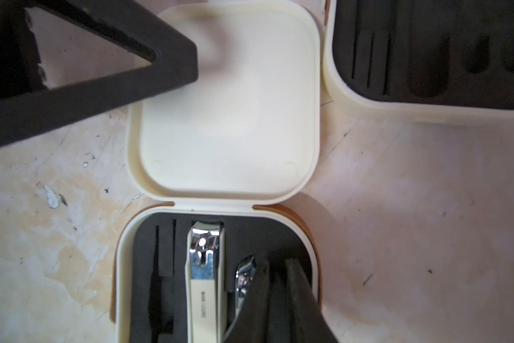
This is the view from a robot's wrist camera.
Should the robot move its gripper left or right to get away from the small silver clipper near (245, 276)? Format: JSON
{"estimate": "right"}
As pictured, is the cream-handled clipper near (205, 282) to the left or the right of the gripper fingers? Format: JSON
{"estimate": "left"}
